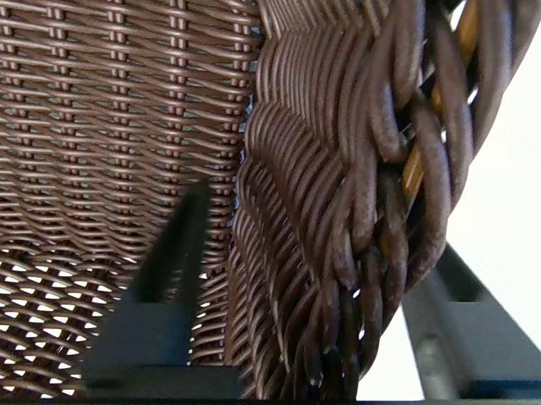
Can you measure the surface at (502, 183) to the surface at (508, 120)?
Going straight from the surface at (502, 183) to the surface at (508, 120) covers 1.7 inches.
How far apart are the surface at (489, 197) and the surface at (475, 210) in real space, point to point?
Measured in 3D, the distance from the surface at (489, 197) to the surface at (475, 210) is 0.5 inches.
Let me check the distance from the surface at (515, 256) to the surface at (484, 196).
Measured point to point, the surface at (515, 256) and the surface at (484, 196) are 2.3 inches apart.
Does the surface at (515, 256) appear closer to the camera than the surface at (508, 120) in this picture?
No
I'd like the distance from the camera to the surface at (522, 185).
The image puts the surface at (522, 185) at a depth of 10.0 inches.
Camera distance of the surface at (475, 210)?
The range from the camera to the surface at (475, 210) is 10.5 inches.
